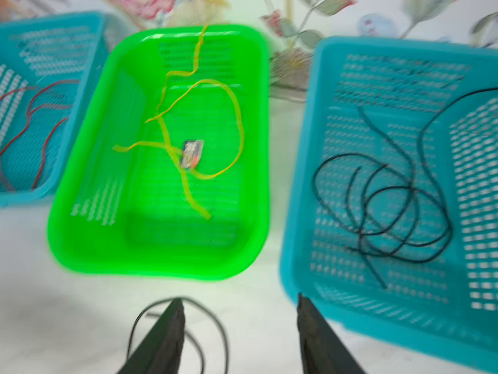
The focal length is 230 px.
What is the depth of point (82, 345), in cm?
30.5
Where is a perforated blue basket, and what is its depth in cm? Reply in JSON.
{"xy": [479, 307], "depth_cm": 26.6}
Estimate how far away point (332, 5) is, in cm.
32.3
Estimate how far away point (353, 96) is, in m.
0.39
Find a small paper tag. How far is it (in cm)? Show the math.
Pixel: (192, 148)
Opposite edges: (189, 168), (194, 140)
Size in the image = √((194 − 189)² + (168 − 140)²) = 28 px
True size ≈ 5.1 cm
Depth = focal length × true size / size in the image = 230 × 5.1 / 28 = 41.9 cm
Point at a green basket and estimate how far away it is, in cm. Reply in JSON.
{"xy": [124, 222], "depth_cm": 35.8}
